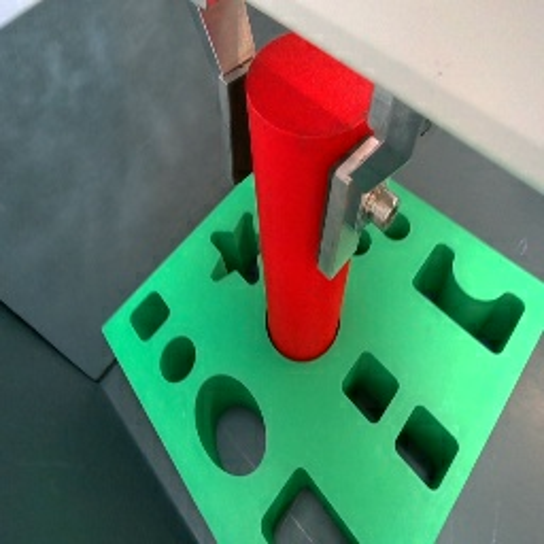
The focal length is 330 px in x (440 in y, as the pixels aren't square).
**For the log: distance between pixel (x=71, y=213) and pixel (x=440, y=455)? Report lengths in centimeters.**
31.5 cm

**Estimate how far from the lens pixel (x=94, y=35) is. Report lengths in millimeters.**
289 mm

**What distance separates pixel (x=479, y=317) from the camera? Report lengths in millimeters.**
233 mm

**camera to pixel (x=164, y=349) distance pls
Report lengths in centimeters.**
24.3 cm

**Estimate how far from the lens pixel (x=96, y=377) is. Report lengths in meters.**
0.294 m

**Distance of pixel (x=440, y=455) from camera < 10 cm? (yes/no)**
no

